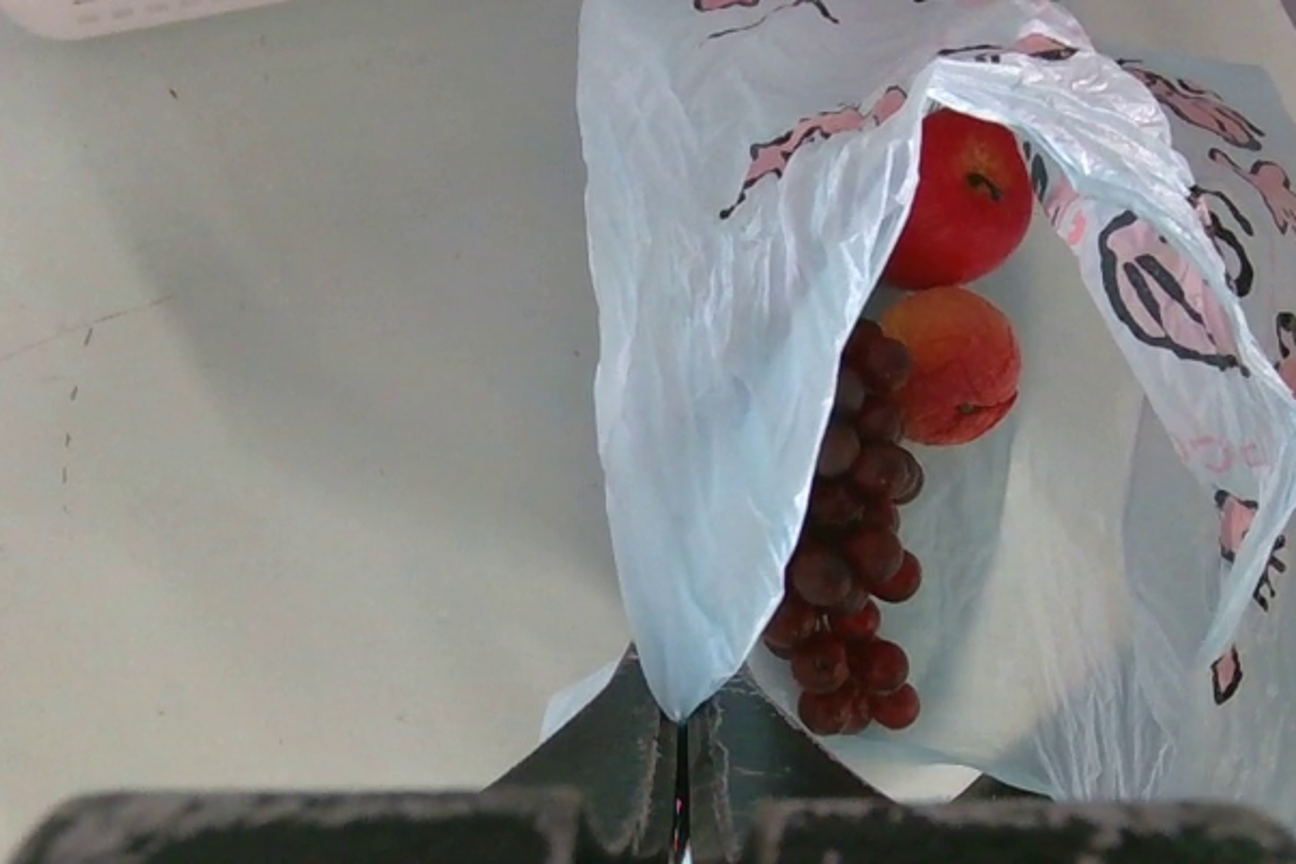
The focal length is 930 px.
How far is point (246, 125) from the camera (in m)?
0.33
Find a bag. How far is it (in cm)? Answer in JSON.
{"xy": [1099, 538], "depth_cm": 43.3}
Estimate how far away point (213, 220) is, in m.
0.32
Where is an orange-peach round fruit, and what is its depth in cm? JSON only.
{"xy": [961, 392], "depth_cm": 36.6}
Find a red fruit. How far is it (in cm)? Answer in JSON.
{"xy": [961, 198], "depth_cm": 34.9}
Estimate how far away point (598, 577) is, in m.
0.35
